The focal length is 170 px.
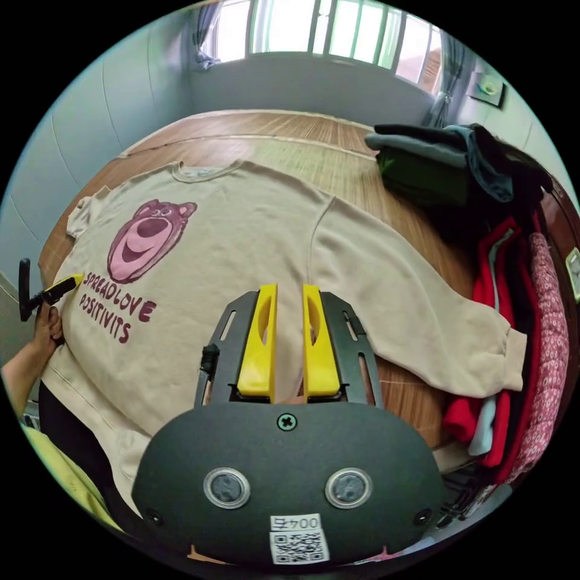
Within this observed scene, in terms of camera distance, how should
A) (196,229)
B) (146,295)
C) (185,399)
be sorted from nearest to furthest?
1. (185,399)
2. (146,295)
3. (196,229)

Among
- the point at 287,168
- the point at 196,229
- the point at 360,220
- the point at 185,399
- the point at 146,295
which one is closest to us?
the point at 185,399

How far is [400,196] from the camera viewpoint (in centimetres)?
31.5

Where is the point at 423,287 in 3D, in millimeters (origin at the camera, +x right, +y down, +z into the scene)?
(200, -10, 207)

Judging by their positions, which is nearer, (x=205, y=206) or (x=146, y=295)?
(x=146, y=295)

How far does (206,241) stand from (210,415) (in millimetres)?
226

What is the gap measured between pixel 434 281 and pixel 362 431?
289 mm

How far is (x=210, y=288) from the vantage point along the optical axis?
0.19m

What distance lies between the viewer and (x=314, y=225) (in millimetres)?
241

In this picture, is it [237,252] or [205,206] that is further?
[205,206]

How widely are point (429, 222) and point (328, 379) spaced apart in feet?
1.47

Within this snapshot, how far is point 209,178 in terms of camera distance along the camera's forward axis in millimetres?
280

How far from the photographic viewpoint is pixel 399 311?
19.1 centimetres

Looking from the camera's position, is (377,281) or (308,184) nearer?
(377,281)

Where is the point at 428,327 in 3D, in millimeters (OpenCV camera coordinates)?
(189, 46, 181)

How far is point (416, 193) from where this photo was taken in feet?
0.96

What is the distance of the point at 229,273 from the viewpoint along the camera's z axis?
0.649ft

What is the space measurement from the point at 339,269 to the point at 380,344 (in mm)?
105

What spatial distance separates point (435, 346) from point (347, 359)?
20.2 centimetres

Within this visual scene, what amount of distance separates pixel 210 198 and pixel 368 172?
15.21 inches

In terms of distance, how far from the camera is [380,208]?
281 mm

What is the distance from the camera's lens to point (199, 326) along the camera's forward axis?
0.17 m

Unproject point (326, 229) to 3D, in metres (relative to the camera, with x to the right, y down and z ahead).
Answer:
(0.054, -0.099, 0.241)
